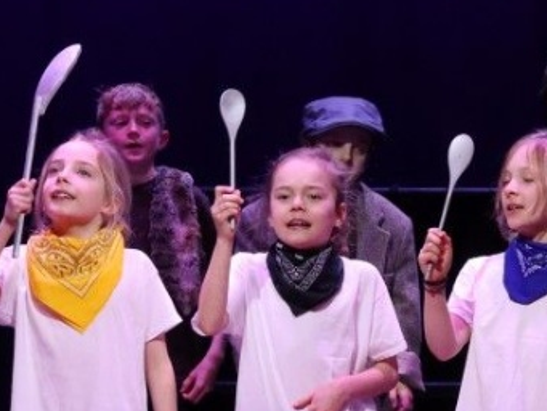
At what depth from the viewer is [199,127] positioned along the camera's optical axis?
11.1 meters

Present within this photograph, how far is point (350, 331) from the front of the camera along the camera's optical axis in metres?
8.51

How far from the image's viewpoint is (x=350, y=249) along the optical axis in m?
9.26

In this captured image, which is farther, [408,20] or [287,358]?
[408,20]

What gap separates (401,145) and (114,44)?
86 centimetres

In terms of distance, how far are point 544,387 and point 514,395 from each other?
0.07 meters

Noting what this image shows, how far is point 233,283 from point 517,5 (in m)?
2.71

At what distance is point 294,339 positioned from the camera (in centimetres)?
846

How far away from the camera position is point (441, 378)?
1041cm

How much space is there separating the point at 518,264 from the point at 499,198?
0.81 feet

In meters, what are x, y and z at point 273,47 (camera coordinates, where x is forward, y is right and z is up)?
(11.13, 0.00, 0.45)

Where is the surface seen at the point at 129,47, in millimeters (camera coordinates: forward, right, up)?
(11137, -409, 448)

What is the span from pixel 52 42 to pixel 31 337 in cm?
298

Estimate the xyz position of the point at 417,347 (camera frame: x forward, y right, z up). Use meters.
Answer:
(9.36, 0.34, -0.34)

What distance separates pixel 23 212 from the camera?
8006mm

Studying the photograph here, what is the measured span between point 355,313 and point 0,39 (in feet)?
9.38

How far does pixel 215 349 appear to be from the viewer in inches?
357

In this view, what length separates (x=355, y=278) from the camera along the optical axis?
28.1 ft

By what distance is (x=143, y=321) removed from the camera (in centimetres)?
832

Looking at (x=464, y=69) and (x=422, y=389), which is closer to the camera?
(x=422, y=389)
